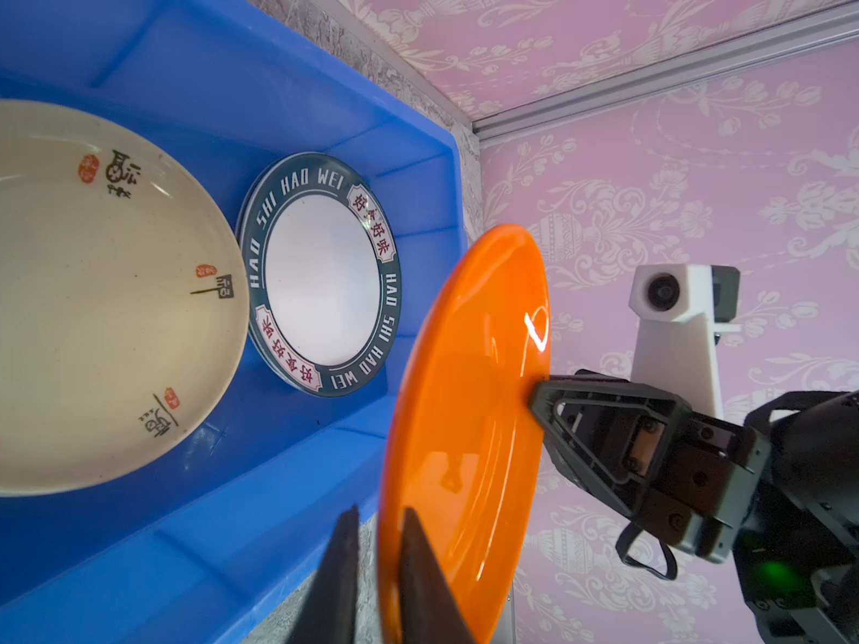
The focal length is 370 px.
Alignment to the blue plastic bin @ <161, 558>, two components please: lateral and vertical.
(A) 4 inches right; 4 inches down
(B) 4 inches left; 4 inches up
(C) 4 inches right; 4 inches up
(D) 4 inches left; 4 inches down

(D)

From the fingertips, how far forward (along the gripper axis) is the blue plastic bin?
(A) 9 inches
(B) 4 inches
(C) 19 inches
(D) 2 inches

(D)

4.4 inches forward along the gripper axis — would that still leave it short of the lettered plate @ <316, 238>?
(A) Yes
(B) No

(A)

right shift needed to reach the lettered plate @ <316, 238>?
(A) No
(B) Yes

(A)

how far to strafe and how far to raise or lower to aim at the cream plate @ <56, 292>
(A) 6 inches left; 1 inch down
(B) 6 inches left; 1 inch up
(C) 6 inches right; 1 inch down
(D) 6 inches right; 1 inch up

(B)

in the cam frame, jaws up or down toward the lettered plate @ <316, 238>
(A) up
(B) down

(A)

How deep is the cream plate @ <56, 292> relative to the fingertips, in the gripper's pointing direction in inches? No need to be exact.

4 inches

